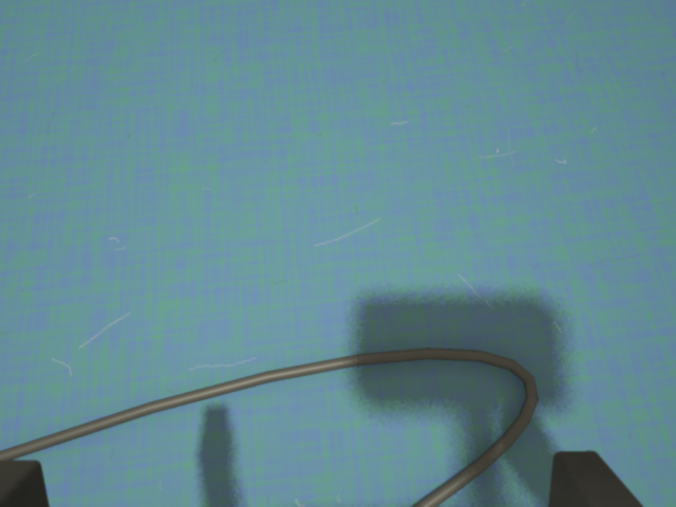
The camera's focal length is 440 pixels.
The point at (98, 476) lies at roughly 177 mm from the camera.
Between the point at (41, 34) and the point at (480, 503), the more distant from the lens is the point at (41, 34).
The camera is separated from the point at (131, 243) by 211 mm.
